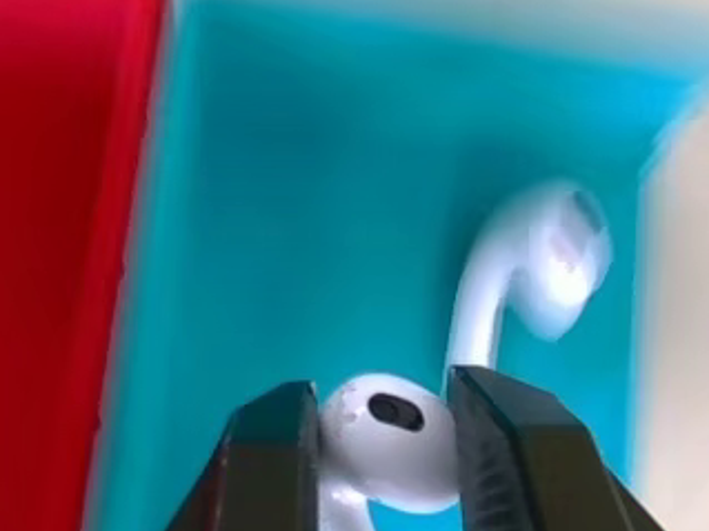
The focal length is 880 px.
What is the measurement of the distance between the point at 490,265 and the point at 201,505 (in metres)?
0.114

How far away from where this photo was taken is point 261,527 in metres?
0.066

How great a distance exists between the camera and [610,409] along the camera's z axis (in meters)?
0.178

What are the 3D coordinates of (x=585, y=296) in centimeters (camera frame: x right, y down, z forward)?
(4.7, 0.7, 17.8)

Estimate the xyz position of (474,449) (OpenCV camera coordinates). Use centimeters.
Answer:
(1.2, 1.8, 8.4)

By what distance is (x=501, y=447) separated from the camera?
75 mm

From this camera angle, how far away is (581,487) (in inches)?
2.71

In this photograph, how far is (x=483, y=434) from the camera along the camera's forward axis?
0.081 m

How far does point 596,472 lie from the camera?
0.071 m

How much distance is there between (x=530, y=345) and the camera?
179 mm

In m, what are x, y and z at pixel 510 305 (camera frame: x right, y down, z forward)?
(0.032, 0.008, 0.180)

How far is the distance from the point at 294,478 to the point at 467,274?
4.34 inches

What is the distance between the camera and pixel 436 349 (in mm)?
177

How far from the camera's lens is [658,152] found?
0.196 meters
